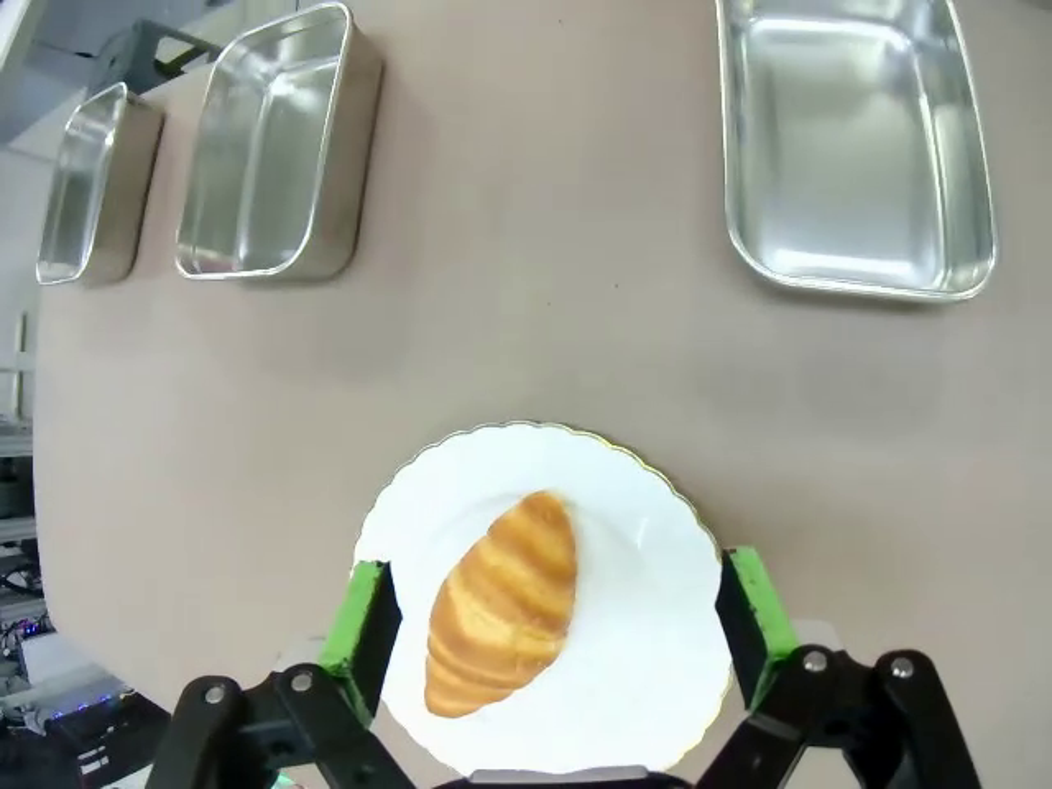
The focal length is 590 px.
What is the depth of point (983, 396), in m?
0.238
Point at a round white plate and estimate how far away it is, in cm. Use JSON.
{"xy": [633, 689], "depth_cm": 28.7}
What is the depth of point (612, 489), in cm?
28.9
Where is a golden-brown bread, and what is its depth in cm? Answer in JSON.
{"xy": [502, 612], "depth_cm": 27.5}
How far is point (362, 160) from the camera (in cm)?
34.1
